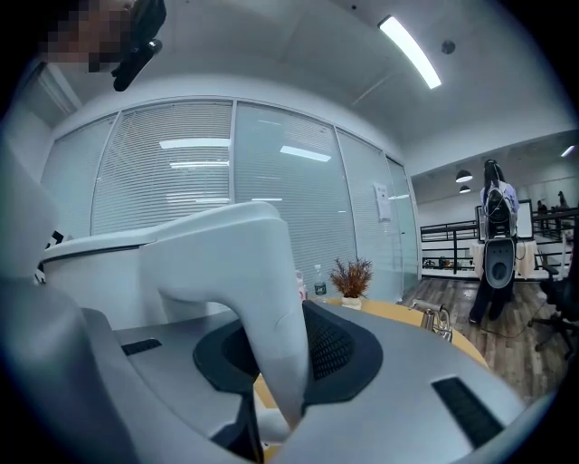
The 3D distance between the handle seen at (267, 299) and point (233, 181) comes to 925 mm.
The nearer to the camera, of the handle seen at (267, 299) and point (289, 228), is the handle seen at (267, 299).
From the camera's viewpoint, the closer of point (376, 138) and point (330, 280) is point (330, 280).
